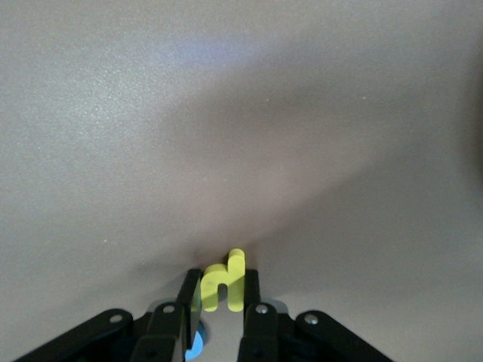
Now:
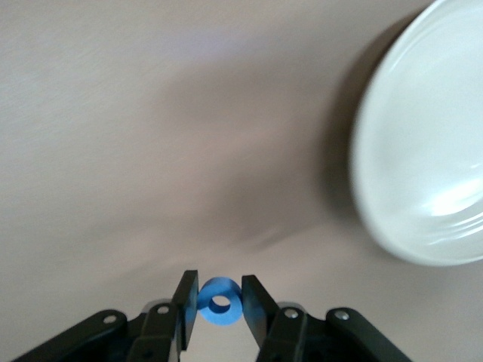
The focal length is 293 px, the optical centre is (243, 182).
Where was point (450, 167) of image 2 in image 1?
out of view
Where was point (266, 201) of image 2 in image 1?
[389, 167]
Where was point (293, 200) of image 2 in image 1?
[430, 167]
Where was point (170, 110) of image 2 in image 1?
[260, 23]
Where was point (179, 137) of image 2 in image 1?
[270, 64]
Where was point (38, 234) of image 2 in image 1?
[74, 202]
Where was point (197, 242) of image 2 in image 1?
[284, 225]
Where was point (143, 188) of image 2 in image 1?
[215, 140]
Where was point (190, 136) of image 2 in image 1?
[285, 63]
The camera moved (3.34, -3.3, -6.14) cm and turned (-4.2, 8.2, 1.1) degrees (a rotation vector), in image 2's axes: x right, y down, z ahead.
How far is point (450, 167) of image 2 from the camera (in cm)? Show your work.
Same point in image 1: out of view, so can't triangulate
Depth by eye ≈ 22.1 cm
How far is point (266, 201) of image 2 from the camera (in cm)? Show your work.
Same point in image 1: (389, 167)
Lens distortion: small
Corrected for the turn = (389, 167) rotated by (4.2, -8.2, -1.1) degrees = (340, 145)
Shift in x = 340 - 266 = 74 px
Pixels from centre = 340 - 243 = 97 px
Depth = (focal length * move right - pixels from centre * move ahead) / shift = (293 * 3.34 - 97 * (-6.14)) / 74 = (978.62 - (-595.58)) / 74 = 1574.2 / 74 = 21.3 cm
